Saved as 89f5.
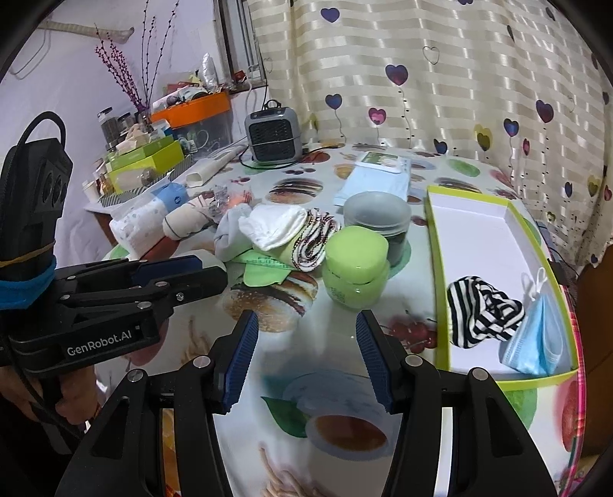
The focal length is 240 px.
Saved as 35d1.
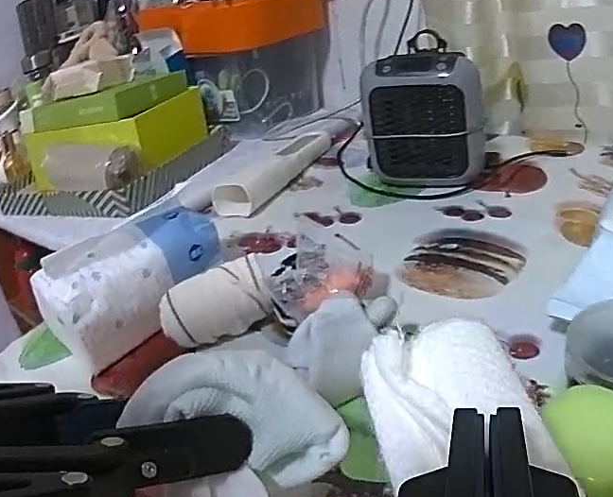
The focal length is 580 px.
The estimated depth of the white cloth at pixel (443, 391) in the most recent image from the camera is 5.6in.
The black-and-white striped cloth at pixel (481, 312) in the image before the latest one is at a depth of 5.8in.
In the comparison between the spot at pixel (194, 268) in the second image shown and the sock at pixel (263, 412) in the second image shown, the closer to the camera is the sock at pixel (263, 412) in the second image shown.
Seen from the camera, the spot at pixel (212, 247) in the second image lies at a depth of 18.2in.
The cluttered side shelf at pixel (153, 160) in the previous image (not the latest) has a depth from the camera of 21.2in.
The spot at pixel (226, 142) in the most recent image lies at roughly 32.9in from the camera.
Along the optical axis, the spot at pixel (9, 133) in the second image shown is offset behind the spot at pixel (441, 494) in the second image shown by 31.3in.
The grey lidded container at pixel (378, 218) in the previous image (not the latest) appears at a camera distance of 8.5in.
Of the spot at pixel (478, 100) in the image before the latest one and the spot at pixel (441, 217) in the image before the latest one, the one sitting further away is the spot at pixel (478, 100) in the image before the latest one.
